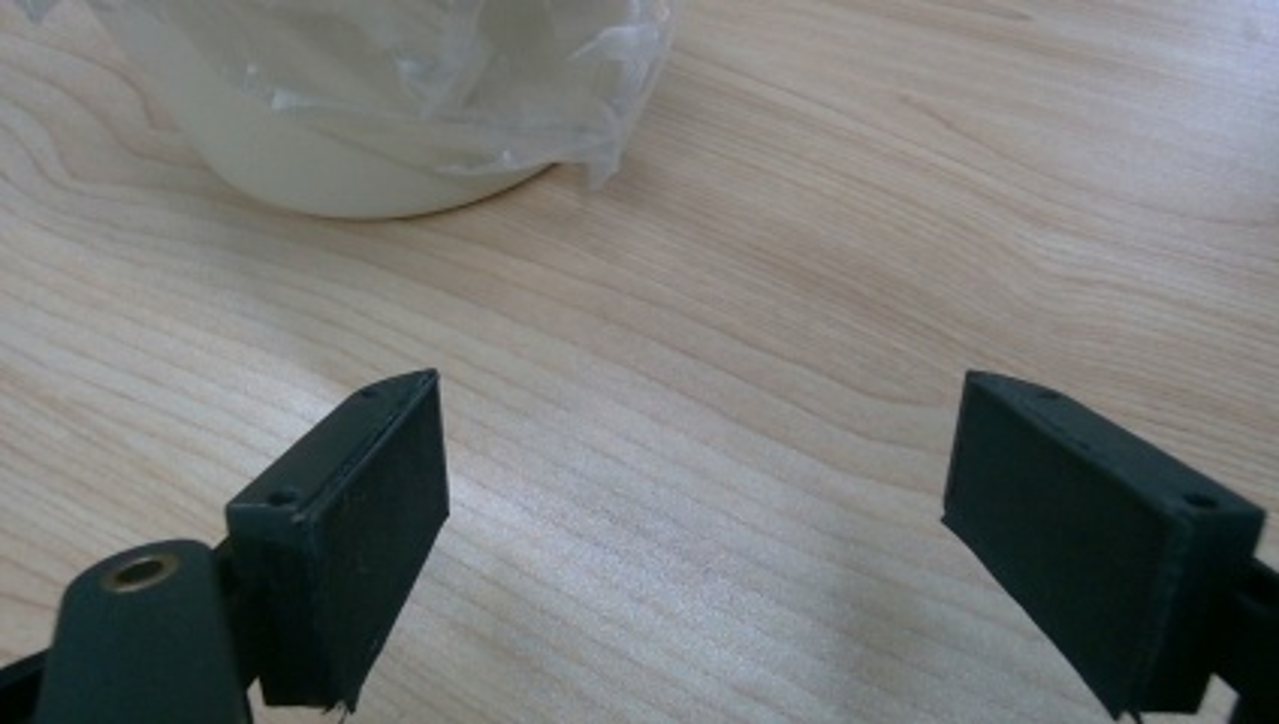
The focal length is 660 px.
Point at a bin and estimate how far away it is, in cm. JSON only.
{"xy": [363, 104], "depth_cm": 13.0}
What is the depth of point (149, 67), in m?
0.136
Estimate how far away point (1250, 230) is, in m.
0.160
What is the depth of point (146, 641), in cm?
5.1
